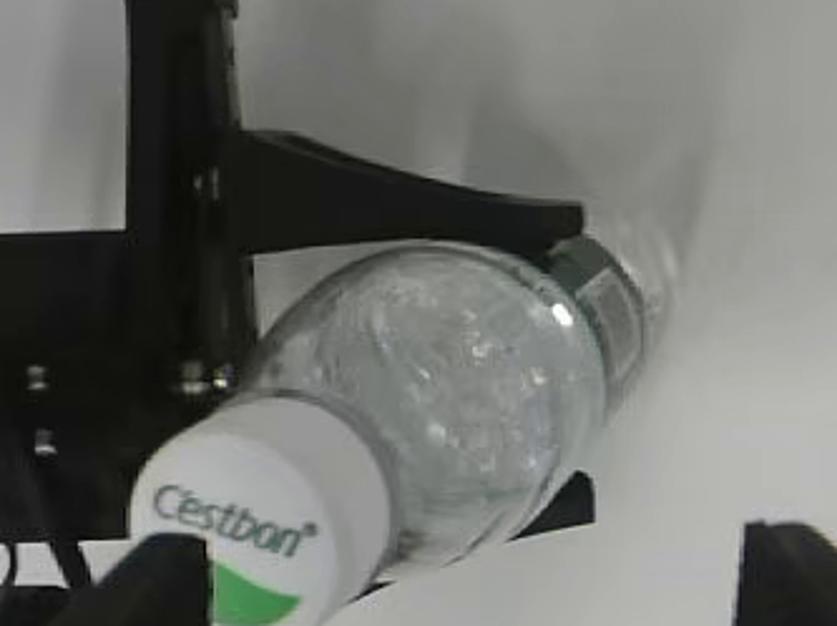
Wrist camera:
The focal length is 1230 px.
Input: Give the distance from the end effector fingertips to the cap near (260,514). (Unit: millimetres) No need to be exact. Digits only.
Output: 56
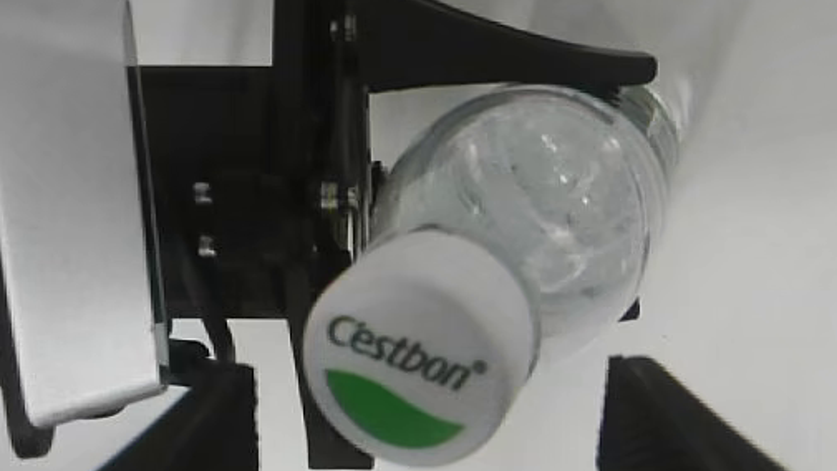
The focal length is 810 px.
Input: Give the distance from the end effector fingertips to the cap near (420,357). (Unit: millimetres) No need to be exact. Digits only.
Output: 10
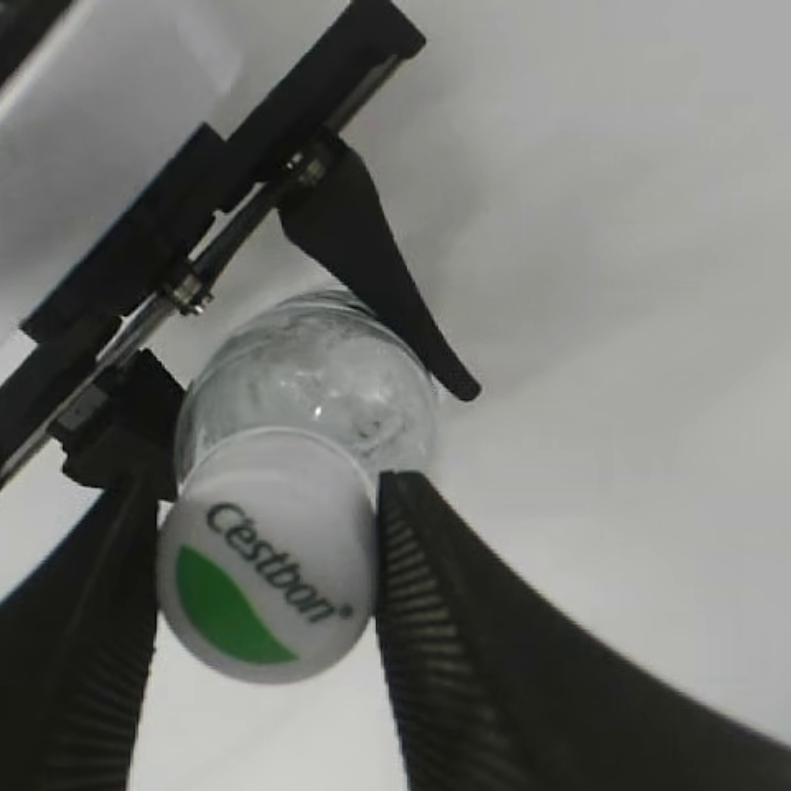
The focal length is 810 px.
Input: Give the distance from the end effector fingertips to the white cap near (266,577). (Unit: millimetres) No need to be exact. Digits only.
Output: 7
